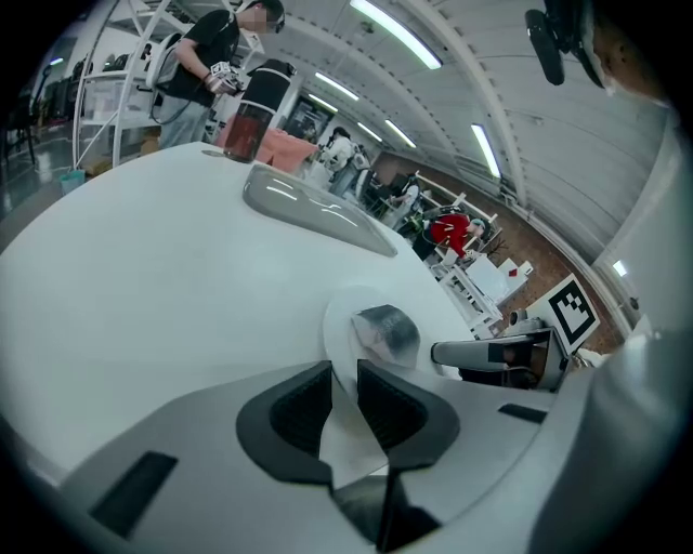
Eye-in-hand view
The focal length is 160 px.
(1) Which one is farther, camera-wise: point (261, 169) or the plate at (344, 324)? Answer in a sentence.
Solution: The farther one is point (261, 169).
(2) Checking: how far is point (273, 207) from my camera right now? Tell me briefly.
Solution: Close to 23.1 cm.
(3) Along the camera's depth axis, how much farther is point (478, 224) than point (235, 149)? Tell me briefly.
Solution: by 115.2 cm
(4) In three-dimensional space, how far apart are the plate at (344, 324) and point (478, 224)? Answer in a sentence.
Solution: They're about 202.5 cm apart.
(5) Find the distance between point (434, 223) and the camera. Tell me briefly.
Solution: Maybe 176.0 cm.
(6) depth check: point (395, 261) beyond point (330, 198)? Answer yes or no.
Solution: No.
(7) Find the real distance, not the image one, between point (261, 169) and point (273, 207). Answer in a sentence.
Solution: I get 20.6 cm.
